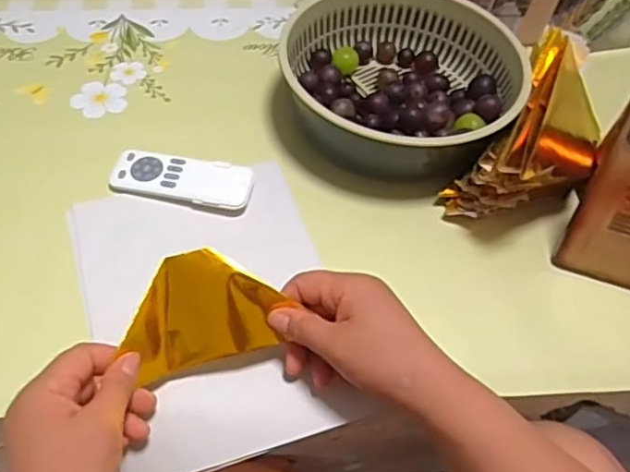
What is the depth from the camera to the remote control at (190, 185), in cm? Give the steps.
Opposite edges: (114, 165), (251, 191)
Physical span across the view ≈ 12.6 cm
Apparent span = √((251 - 114)² + (191 - 165)²) = 139 px
Focal length ≈ 600 px
Depth = focal length × physical span / apparent span = 600 × 12.6 / 139 = 54.4 cm
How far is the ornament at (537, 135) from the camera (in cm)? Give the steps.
Opposite edges: (576, 33), (455, 219)
Physical span across the view ≈ 19.4 cm
Apparent span = √((576 - 455)² + (219 - 33)²) = 222 px
Depth = focal length × physical span / apparent span = 600 × 19.4 / 222 = 52.4 cm
